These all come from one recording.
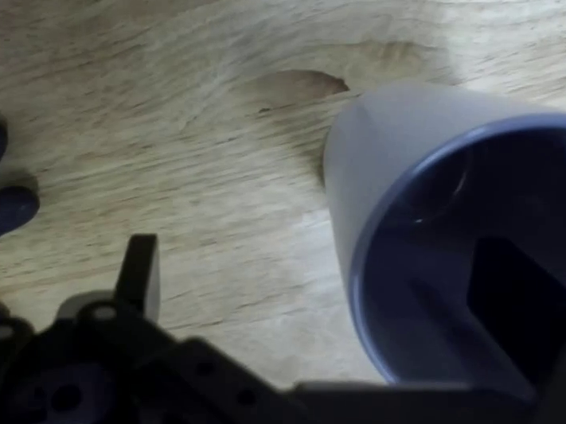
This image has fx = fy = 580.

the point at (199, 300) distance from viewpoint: 29.1 cm.
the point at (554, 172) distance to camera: 20.4 cm.
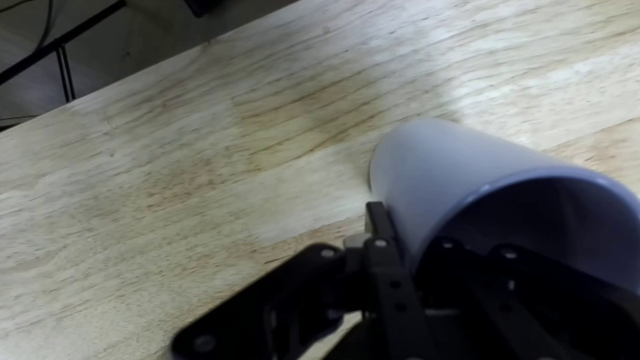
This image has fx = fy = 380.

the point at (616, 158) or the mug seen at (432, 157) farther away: The point at (616, 158).
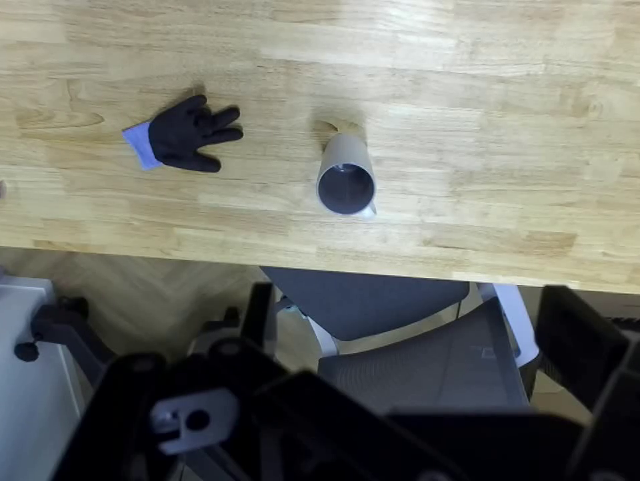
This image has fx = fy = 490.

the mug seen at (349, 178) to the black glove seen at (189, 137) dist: 26.0 cm.
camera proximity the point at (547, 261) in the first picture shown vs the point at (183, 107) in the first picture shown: The point at (547, 261) in the first picture shown.
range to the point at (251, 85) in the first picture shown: 25.7 cm.
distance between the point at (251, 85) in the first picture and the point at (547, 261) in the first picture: 13.4 cm.
